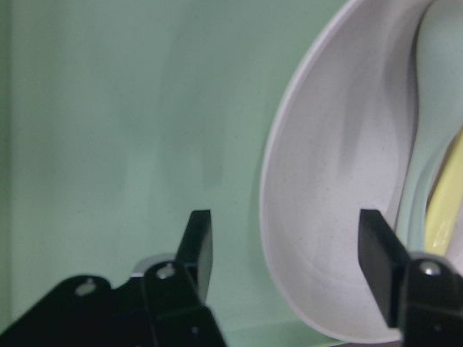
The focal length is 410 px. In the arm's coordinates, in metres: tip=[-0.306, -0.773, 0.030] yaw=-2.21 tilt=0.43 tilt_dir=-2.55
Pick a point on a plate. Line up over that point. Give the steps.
Plate: at (338, 151)
Where the gripper would land: (272, 218)
Error right in the picture ≈ 0.038 m
Error up in the picture ≈ 0.019 m
Picture right, in the arm's axes = (cos(yaw), sin(yaw)) = (cos(-2.21), sin(-2.21)) = (-0.597, -0.803)
Picture up, in the arm's axes = (-sin(yaw), cos(yaw)) = (0.803, -0.597)
Move = error right · picture right + error up · picture up = 0.038 · (-0.597, -0.803) + 0.019 · (0.803, -0.597) = (-0.007, -0.042) m
Goal = tip + move = (-0.306, -0.773) + (-0.007, -0.042) = (-0.313, -0.815) m
Length of the move = √((-0.007)² + (-0.042)²) = 0.043 m
Lined up to begin with (within 0.02 m)? 0.043 ≥ 0.02, so no
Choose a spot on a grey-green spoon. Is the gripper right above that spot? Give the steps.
Grey-green spoon: at (449, 41)
Where the gripper would land: (272, 218)
Error right in the picture ≈ 0.083 m
Error up in the picture ≈ 0.067 m
Picture right, in the arm's axes = (cos(yaw), sin(yaw)) = (cos(-2.21), sin(-2.21)) = (-0.597, -0.803)
Picture up, in the arm's axes = (-sin(yaw), cos(yaw)) = (0.803, -0.597)
Move = error right · picture right + error up · picture up = 0.083 · (-0.597, -0.803) + 0.067 · (0.803, -0.597) = (0.004, -0.107) m
Goal = tip + move = (-0.306, -0.773) + (0.004, -0.107) = (-0.302, -0.880) m
Length of the move = √(0.004² + (-0.107)²) = 0.107 m
Lined up (within 0.02 m)? 0.107 ≥ 0.02, so no
